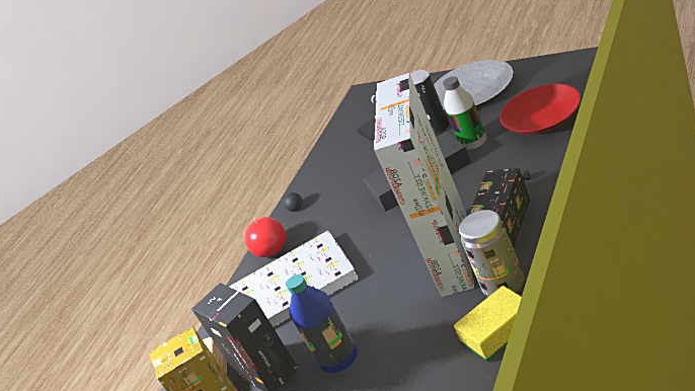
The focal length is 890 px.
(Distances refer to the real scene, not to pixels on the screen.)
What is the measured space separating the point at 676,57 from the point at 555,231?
902mm

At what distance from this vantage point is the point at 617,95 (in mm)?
1335

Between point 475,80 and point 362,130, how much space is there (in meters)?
0.275

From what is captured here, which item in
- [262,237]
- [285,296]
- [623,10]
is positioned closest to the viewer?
[623,10]

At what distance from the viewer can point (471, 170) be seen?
5.630 feet

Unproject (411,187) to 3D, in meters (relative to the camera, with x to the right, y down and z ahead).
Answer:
(0.096, -0.011, 1.338)

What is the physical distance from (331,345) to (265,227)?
390 millimetres

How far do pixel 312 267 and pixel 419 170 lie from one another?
390 millimetres

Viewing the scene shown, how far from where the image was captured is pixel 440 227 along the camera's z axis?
137.8 centimetres

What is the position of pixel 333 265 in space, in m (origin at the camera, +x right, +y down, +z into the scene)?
(-0.025, 0.127, 1.606)

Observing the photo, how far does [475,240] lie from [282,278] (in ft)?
1.454

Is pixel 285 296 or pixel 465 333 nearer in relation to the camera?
pixel 465 333

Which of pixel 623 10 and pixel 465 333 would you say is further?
pixel 623 10

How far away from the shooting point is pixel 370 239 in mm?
1667

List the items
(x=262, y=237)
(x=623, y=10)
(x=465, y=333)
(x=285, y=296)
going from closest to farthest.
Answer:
(x=465, y=333), (x=623, y=10), (x=285, y=296), (x=262, y=237)

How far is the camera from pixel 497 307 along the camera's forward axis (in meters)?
1.331

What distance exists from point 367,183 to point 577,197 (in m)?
0.678

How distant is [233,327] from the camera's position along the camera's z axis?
1.359 m

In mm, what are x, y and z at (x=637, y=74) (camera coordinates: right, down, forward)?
(479, -200, 1465)

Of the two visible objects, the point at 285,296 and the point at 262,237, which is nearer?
the point at 285,296

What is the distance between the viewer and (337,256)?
1.624m

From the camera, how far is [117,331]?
2871 mm

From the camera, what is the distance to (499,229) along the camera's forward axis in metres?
1.341
